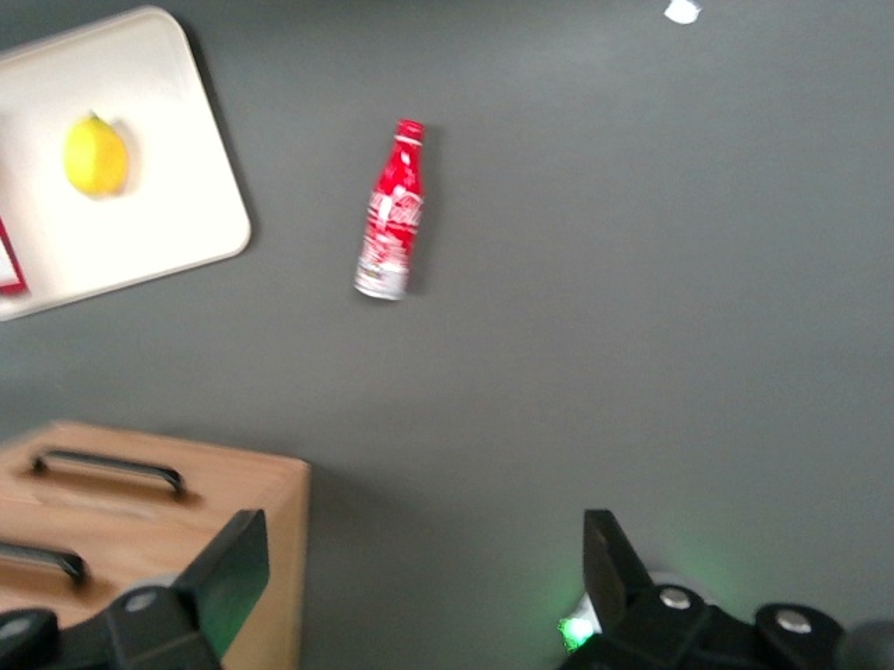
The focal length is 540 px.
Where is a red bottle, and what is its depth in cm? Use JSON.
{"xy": [396, 203], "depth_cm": 56.1}
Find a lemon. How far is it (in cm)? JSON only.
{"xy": [98, 159], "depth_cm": 56.6}
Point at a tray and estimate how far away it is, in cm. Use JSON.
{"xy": [122, 69], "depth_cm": 58.6}
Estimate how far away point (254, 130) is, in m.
0.59
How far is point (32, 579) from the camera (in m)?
0.42
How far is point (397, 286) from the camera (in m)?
0.60
